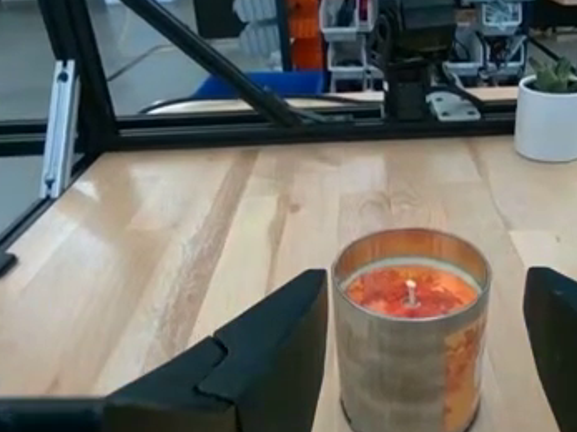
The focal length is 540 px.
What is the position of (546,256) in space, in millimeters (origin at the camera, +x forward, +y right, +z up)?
(384, 195, -31)

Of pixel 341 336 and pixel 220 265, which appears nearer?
pixel 341 336

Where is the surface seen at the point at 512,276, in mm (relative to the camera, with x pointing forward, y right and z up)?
(368, 161, -44)

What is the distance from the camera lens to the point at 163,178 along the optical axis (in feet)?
1.901

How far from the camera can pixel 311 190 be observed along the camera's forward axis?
522 millimetres

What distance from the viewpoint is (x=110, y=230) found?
0.496 meters

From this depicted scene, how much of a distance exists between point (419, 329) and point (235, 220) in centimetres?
28.8

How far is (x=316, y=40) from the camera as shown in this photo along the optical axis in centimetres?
246.2

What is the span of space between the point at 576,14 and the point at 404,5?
2.119m

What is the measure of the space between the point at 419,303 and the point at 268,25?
2509mm

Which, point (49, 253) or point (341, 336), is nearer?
point (341, 336)

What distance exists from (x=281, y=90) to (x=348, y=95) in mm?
1521

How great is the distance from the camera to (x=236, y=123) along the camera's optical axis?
0.648 metres

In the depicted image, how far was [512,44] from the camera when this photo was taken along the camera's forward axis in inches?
78.58

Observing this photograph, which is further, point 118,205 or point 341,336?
point 118,205

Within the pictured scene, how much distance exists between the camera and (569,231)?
40.8cm

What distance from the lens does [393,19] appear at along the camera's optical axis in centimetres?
53.6

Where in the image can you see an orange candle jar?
(409, 336)
